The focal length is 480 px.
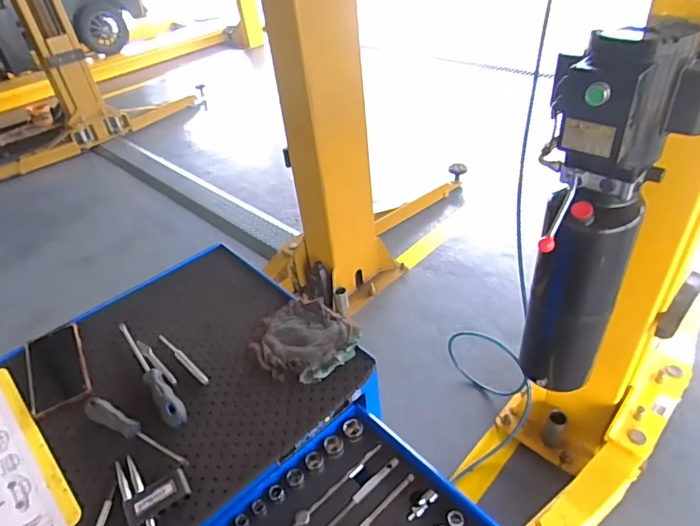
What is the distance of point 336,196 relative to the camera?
1867 mm

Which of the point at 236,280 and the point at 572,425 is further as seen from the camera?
the point at 572,425

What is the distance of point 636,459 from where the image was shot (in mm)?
1322

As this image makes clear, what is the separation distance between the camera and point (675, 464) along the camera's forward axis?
4.782 feet

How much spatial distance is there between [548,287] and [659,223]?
317 millimetres

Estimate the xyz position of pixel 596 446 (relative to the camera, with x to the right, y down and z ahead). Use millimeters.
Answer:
(743, 552, 1440)

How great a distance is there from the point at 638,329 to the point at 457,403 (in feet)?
2.388

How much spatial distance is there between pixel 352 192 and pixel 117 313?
1233 mm

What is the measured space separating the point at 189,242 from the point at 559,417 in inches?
76.59

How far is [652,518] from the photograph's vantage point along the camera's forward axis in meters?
1.371

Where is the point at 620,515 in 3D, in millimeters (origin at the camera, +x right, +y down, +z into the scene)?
(790, 738, 1398)

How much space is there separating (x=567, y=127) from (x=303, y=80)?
101.2 centimetres

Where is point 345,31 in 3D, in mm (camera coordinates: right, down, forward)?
(-15, -775, 1605)

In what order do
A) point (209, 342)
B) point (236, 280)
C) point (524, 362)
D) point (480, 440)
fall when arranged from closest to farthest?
point (209, 342) < point (236, 280) < point (524, 362) < point (480, 440)

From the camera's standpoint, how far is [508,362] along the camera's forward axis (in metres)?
1.808

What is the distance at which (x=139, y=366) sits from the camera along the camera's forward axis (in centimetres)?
73.8

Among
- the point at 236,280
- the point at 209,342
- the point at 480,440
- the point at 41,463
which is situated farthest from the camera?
the point at 480,440

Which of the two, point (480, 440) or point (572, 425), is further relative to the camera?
point (480, 440)

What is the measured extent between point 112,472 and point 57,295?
2.113 meters

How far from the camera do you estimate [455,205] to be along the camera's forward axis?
2813 mm

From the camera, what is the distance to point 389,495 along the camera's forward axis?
0.648 meters

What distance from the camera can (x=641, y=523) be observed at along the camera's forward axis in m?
1.371

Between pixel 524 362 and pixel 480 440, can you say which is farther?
pixel 480 440
